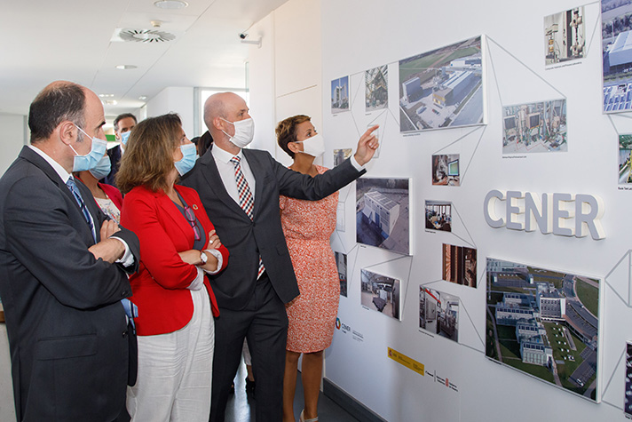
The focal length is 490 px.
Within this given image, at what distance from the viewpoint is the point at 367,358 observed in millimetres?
3109

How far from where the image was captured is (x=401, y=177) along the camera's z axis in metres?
2.66

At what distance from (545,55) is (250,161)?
1.47 metres

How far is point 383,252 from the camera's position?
9.55 feet

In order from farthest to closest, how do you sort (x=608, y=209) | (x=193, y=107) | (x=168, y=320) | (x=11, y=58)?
(x=193, y=107) > (x=11, y=58) > (x=168, y=320) > (x=608, y=209)

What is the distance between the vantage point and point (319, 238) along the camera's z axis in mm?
2920

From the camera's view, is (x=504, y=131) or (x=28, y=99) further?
(x=28, y=99)

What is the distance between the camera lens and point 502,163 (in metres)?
2.07

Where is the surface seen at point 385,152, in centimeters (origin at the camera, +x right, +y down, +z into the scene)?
(40, -34, 281)

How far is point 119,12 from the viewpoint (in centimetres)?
459

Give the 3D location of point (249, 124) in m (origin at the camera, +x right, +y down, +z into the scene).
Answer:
(-0.35, -0.46, 2.62)

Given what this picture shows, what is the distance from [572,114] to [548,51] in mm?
266

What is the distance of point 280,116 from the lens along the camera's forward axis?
4.37 meters

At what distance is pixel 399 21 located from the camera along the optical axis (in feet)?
8.69

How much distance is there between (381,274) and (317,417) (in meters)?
1.01

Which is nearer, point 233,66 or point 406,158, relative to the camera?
point 406,158

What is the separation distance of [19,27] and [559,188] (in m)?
5.43

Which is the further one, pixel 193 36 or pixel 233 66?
pixel 233 66

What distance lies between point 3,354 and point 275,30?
3.30 metres

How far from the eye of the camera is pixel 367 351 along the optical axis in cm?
311

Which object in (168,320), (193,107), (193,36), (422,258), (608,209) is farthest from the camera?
(193,107)

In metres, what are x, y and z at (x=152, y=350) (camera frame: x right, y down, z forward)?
(-0.66, 0.56, 1.98)

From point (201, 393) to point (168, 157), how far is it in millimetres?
1044
